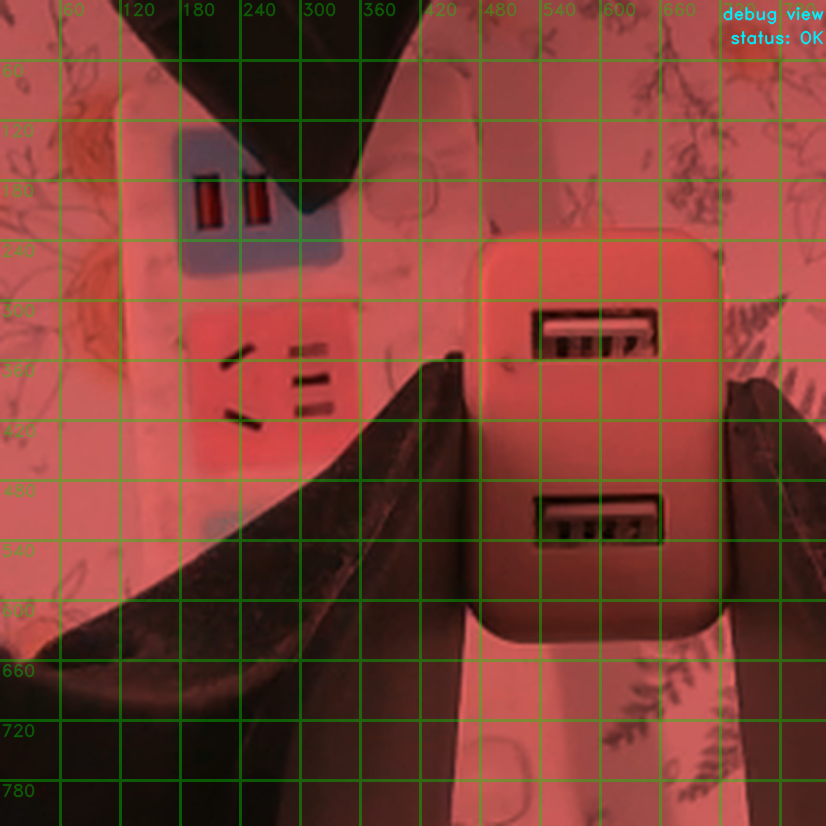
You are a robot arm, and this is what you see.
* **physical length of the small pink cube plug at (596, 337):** 1.5in
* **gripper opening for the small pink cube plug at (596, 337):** 0.9in
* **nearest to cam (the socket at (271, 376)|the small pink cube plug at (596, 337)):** The small pink cube plug
